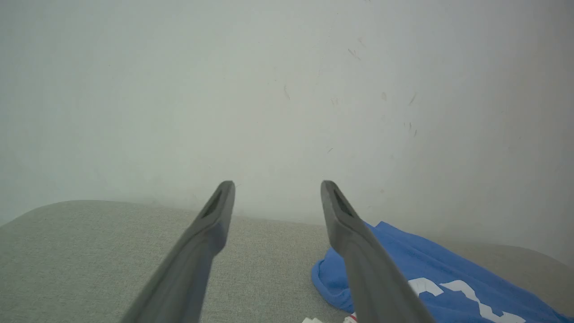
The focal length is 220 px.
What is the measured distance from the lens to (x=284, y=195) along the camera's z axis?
0.523 metres

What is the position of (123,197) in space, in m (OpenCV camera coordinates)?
(-0.378, 0.098, 0.513)

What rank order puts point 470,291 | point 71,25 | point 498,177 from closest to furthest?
point 470,291
point 71,25
point 498,177

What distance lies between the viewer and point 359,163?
1.649 feet

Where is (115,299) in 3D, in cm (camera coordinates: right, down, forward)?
(-16.7, 14.3, 21.2)

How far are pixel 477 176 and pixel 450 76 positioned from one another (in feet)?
0.867

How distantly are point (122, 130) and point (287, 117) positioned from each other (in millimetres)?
346

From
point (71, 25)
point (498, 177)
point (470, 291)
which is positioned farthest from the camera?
point (498, 177)

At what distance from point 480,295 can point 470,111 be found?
0.366 metres

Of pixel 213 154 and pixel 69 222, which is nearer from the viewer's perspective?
pixel 69 222

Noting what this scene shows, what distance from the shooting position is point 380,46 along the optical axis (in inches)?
16.39

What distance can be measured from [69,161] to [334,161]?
1.946ft

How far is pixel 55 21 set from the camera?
382mm

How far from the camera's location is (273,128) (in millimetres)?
468

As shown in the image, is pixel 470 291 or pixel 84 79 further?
pixel 84 79

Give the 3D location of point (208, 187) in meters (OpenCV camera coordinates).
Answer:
(-0.175, 0.072, 0.511)

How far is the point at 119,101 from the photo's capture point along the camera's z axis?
0.439 m

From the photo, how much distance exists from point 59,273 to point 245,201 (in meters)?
0.335

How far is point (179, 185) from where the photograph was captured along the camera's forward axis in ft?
1.664

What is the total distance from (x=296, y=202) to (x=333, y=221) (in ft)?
1.499

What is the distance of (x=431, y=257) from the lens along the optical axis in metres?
0.349

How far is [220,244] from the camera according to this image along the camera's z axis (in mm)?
80

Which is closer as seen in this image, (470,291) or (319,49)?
(470,291)
